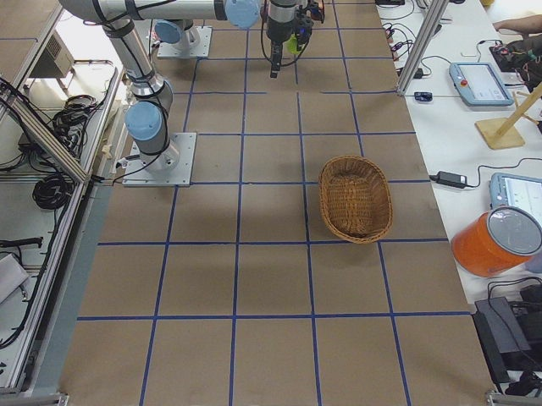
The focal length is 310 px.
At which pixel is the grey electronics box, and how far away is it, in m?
(57, 61), 2.203 m
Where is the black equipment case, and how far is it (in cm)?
(509, 332), 90.2 cm
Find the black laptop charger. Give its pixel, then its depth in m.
(457, 180), 1.248 m
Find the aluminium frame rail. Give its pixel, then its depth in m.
(12, 106), 1.425 m
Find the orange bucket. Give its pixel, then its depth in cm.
(500, 239), 92.1 cm
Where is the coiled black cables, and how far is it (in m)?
(51, 192), 1.992 m
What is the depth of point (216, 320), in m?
0.942
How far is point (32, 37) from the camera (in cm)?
158.4
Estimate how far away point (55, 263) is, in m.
1.722
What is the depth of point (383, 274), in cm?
100.6
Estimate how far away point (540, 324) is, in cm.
88.4
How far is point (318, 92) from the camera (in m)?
1.419
